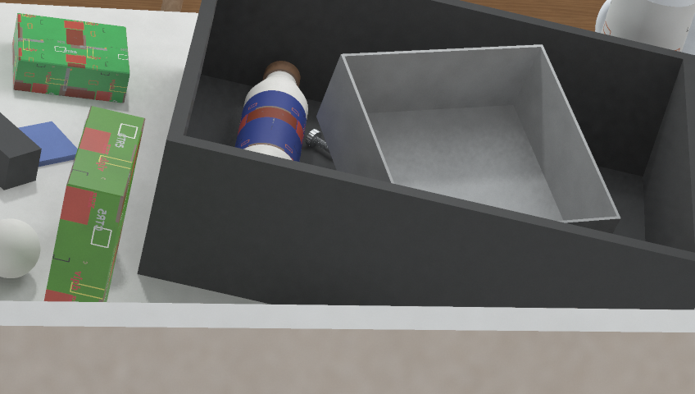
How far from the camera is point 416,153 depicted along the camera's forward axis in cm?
205.5

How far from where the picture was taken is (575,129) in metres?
2.02

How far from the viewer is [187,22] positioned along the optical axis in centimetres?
222.5

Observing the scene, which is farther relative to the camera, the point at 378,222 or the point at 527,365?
the point at 378,222

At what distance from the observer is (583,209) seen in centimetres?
202.0

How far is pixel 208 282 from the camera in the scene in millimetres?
1914

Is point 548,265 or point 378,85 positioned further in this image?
point 378,85

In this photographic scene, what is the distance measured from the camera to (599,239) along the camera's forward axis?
186.7 cm

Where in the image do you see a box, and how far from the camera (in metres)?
[94, 208], 1.688 metres

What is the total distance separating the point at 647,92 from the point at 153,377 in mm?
878

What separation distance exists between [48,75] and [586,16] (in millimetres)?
2023

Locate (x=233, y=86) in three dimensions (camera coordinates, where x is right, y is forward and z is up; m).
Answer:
(-0.094, 2.151, 0.091)

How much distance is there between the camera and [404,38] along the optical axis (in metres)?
2.12

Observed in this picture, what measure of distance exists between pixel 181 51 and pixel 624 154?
1.245 ft

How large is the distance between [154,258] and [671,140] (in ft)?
1.46

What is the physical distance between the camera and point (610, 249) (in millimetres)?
1871

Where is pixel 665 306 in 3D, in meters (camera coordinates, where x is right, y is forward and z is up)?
(0.231, 1.895, -0.080)
